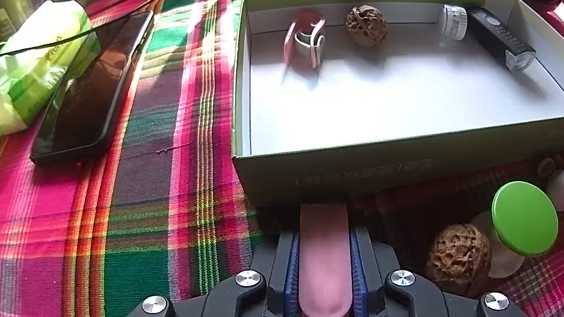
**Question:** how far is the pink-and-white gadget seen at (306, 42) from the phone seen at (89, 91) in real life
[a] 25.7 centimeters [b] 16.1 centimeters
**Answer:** b

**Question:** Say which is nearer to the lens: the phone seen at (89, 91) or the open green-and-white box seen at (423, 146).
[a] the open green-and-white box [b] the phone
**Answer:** a

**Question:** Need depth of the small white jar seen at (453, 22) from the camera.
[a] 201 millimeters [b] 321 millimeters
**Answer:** a

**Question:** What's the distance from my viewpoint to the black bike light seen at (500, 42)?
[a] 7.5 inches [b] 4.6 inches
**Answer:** a

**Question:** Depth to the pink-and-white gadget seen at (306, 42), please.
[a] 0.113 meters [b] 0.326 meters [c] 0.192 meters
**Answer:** c

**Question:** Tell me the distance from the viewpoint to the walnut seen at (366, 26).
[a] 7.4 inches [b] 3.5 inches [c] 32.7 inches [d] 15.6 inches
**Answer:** a

